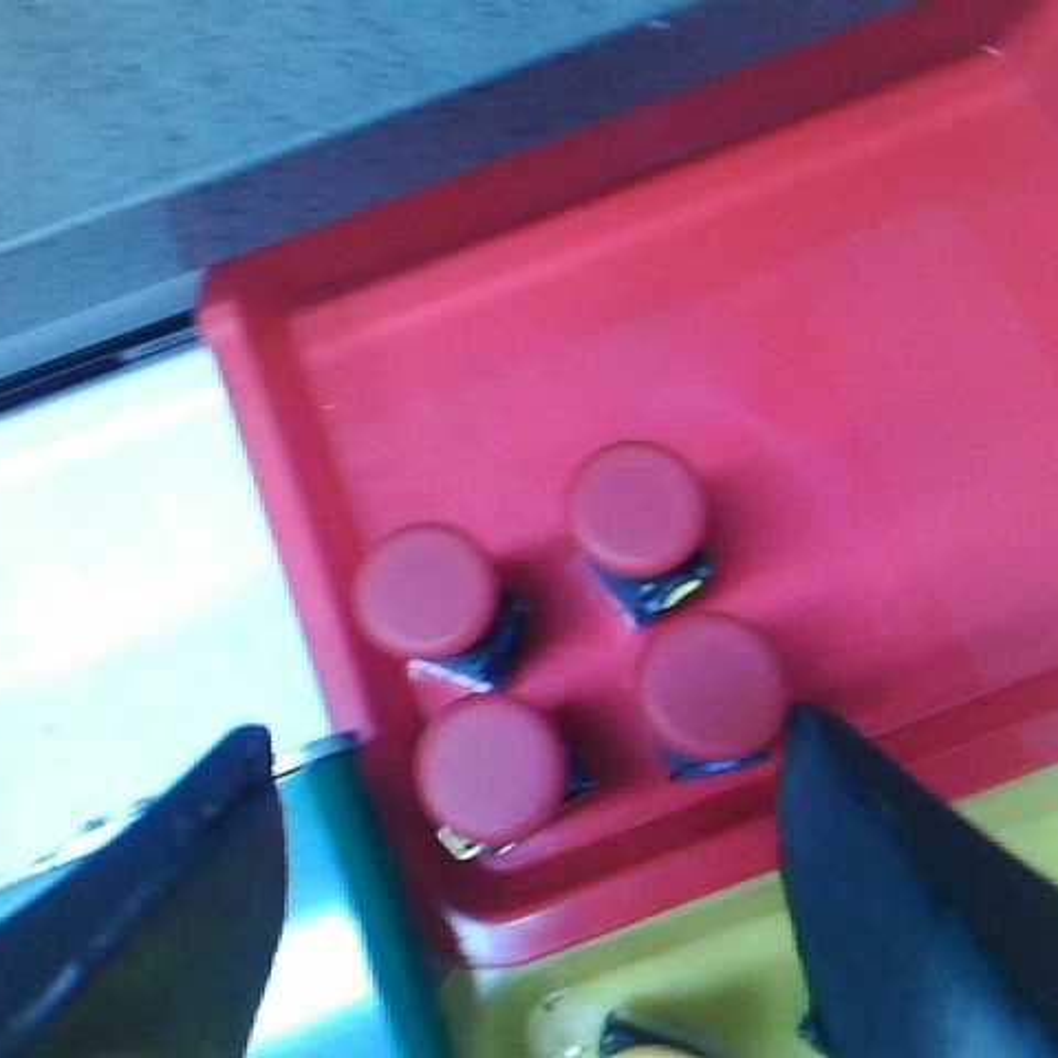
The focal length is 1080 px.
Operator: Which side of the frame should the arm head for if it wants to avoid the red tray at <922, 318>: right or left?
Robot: left
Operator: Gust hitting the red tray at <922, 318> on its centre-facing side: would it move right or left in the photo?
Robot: right
